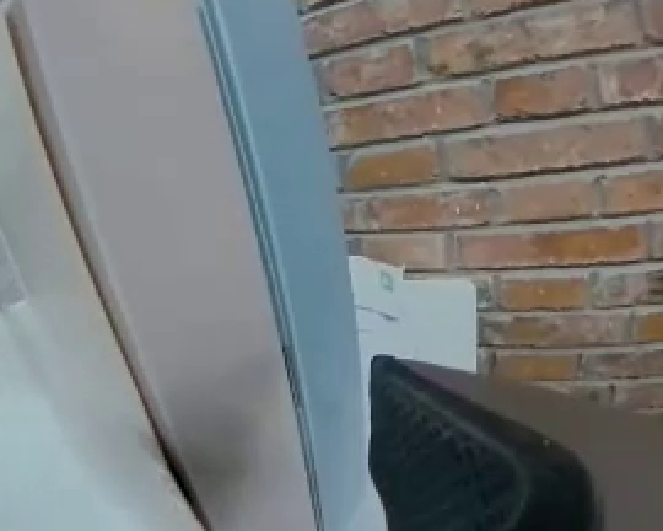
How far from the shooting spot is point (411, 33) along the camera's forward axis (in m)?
0.387

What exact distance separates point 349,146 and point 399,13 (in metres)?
0.169

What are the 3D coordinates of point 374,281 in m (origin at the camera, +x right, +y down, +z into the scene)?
(0.050, 0.019, 0.463)

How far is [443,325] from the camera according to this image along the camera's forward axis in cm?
43.8

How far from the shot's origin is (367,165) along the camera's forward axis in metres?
0.479

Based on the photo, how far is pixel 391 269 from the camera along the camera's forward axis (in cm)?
48.9

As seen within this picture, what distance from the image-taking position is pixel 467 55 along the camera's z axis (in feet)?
1.268

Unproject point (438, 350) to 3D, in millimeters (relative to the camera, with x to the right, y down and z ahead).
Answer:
(109, 85, 404)

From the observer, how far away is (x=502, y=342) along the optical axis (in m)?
0.541

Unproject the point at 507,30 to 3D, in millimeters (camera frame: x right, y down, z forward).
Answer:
(205, -231, 363)

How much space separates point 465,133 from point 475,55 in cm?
8.7

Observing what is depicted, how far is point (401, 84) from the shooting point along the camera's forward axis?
0.419m

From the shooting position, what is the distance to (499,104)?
1.325 feet

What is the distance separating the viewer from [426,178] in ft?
1.530
